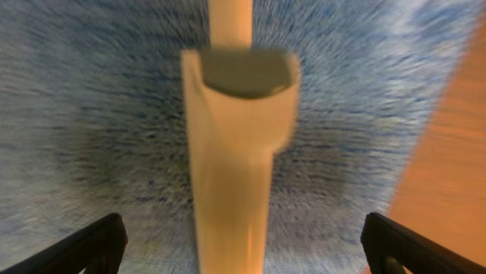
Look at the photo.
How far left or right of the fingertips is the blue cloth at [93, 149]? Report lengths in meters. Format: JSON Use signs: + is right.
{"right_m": -0.060}
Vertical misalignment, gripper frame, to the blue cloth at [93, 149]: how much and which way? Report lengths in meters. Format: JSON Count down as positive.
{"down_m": -0.026}
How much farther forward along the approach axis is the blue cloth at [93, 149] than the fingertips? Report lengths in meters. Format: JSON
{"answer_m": 0.013}
